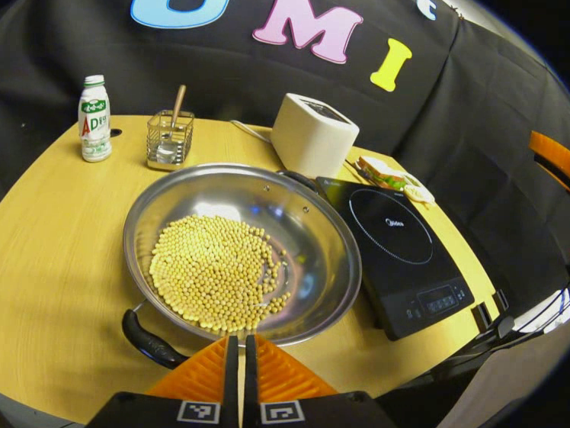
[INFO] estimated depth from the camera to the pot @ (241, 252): 31.7 centimetres
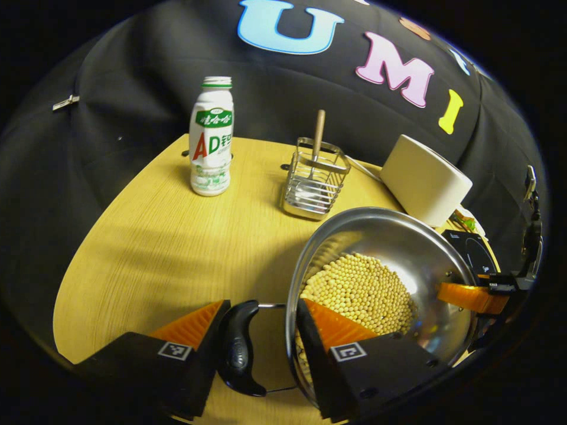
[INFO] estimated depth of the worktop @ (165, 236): 19.5 centimetres
